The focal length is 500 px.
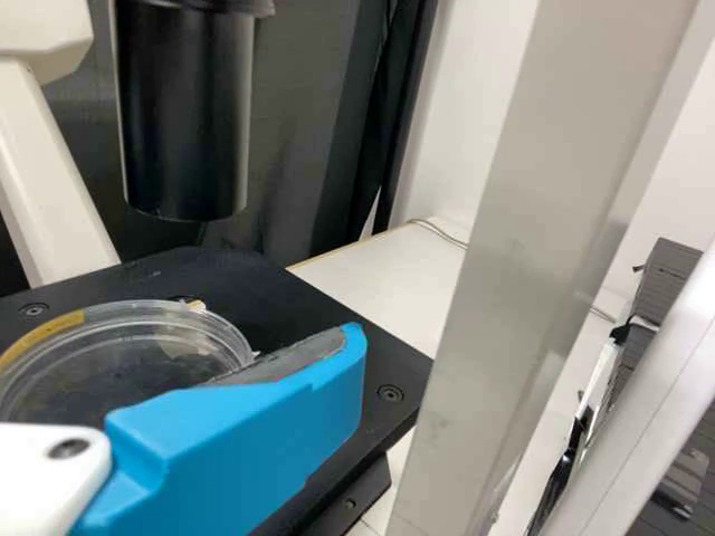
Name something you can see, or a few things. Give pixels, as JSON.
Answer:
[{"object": "pale post", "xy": [536, 225]}, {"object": "petri dish", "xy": [117, 357]}]

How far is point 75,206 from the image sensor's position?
0.303m

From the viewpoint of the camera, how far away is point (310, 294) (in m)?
0.303

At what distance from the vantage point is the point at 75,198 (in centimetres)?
30.5

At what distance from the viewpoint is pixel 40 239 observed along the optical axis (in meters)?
0.281

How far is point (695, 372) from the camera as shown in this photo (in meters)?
0.156

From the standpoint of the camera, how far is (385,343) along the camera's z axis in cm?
27.1

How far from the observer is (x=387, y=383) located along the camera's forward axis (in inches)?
9.62
